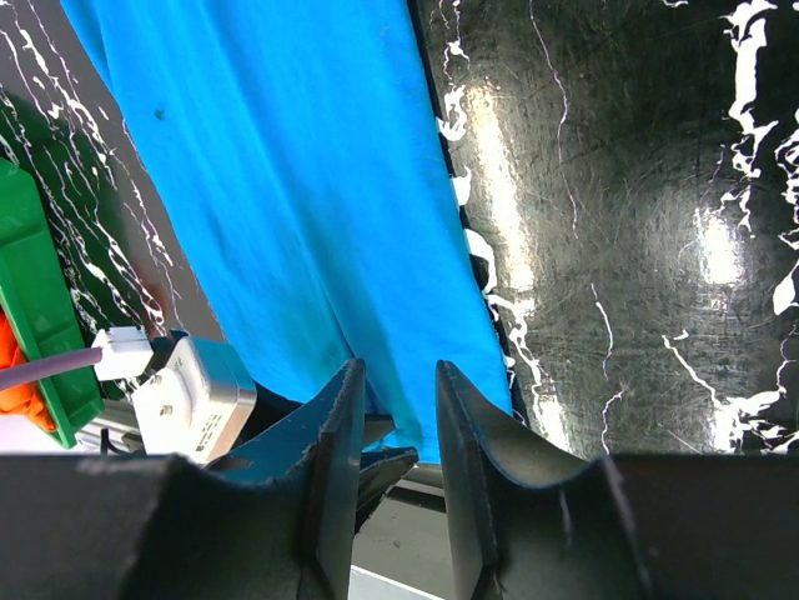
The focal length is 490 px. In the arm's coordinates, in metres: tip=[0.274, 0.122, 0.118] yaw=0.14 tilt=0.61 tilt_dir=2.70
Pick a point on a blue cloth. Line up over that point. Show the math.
Blue cloth: pixel (281, 124)
Going straight down, the gripper lands at: (517, 241)
Gap right in the picture ≈ -0.130 m
Gap up in the picture ≈ 0.043 m
Picture right, in the arm's axes = (cos(yaw), sin(yaw)) = (cos(0.14), sin(0.14)) = (0.990, 0.140)
Picture up, in the arm's axes = (-sin(yaw), cos(yaw)) = (-0.140, 0.990)
Move = gap right × picture right + gap up × picture up = -0.130 × (0.990, 0.140) + 0.043 × (-0.140, 0.990) = (-0.135, 0.024) m
Goal = tip + move = (0.274, 0.122) + (-0.135, 0.024) = (0.139, 0.146) m
Distance to move = √((-0.135)² + 0.024²) = 0.137 m
Lined up before the move (within 0.02 m)? 0.137 ≥ 0.02, so no
